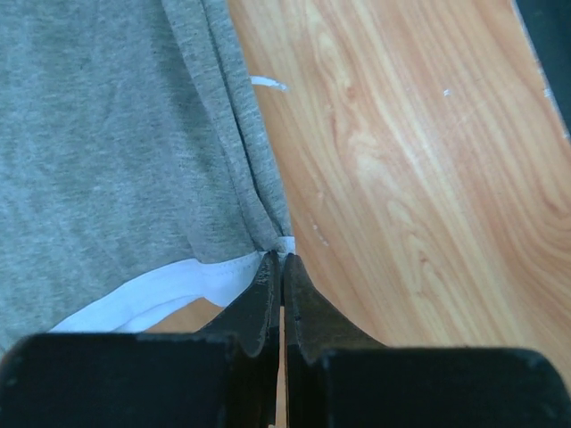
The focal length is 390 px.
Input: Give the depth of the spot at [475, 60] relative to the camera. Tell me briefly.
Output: From the lens, the spot at [475, 60] is about 16.4 centimeters away.
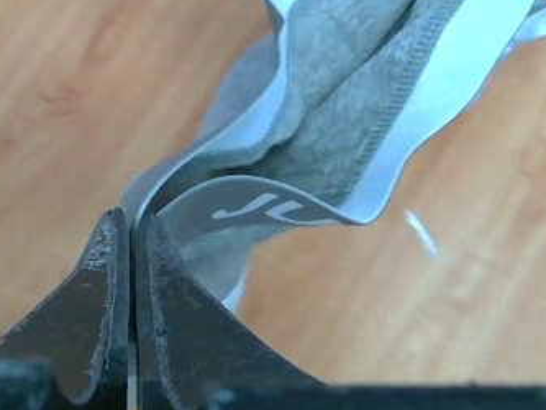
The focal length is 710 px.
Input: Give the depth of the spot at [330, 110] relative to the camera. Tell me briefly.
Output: From the lens, the spot at [330, 110] is about 21.0 centimeters away.
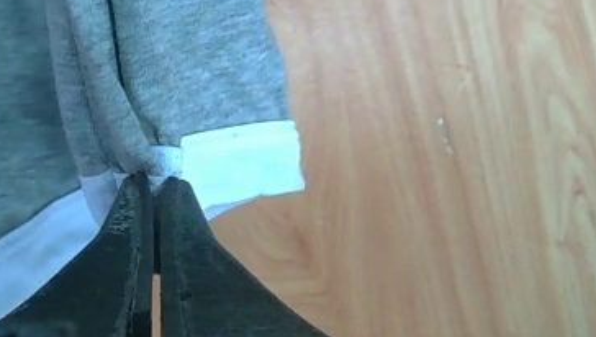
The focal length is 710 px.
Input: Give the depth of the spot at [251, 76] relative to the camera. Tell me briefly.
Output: From the lens, the spot at [251, 76] is about 17.2 centimeters away.
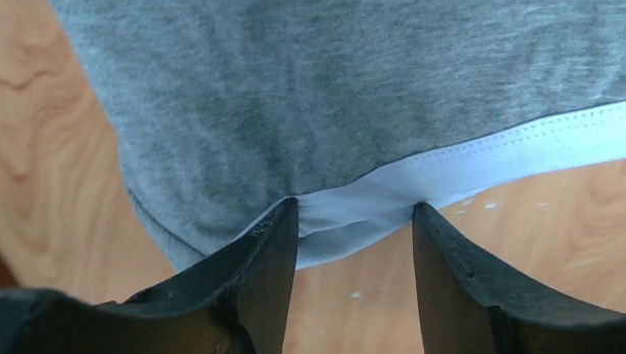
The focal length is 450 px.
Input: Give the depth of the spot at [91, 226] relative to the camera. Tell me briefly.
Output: From the lens, the spot at [91, 226] is about 19.0 centimeters away.
